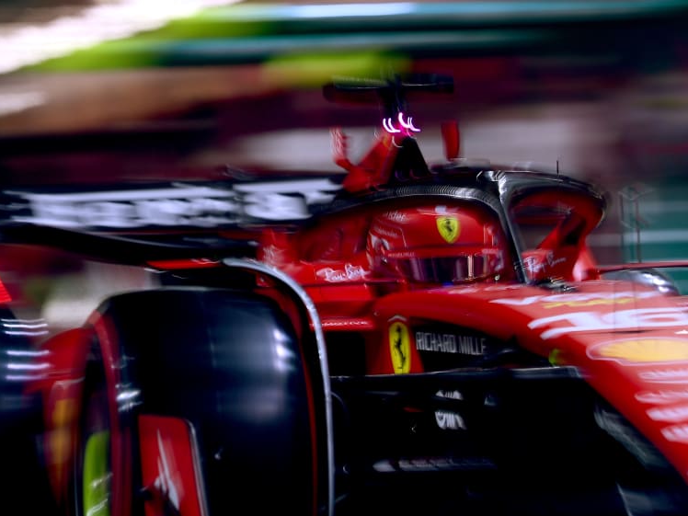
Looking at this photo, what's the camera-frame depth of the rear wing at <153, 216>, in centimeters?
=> 272.4 cm
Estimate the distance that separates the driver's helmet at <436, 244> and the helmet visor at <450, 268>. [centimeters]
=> 6.0 cm
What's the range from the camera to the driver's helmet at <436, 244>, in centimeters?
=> 279.7 cm
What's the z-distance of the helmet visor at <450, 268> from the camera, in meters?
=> 2.797 m
